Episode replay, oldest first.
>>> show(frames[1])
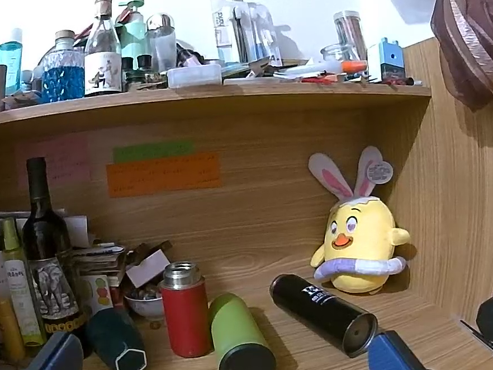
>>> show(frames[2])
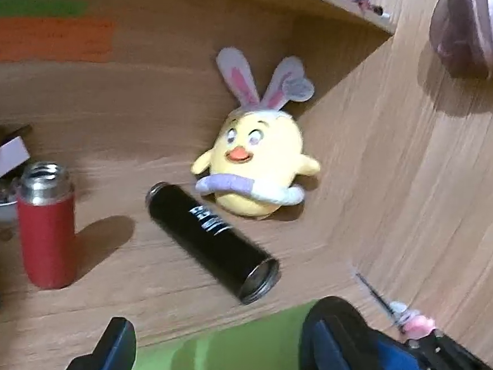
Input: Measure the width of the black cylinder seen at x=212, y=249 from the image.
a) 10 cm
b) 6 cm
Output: b
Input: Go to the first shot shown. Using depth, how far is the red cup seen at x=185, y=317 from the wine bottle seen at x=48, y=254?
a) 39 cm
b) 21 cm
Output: b
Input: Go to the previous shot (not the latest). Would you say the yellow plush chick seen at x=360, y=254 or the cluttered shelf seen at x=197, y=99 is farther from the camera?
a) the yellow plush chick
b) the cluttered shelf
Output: a
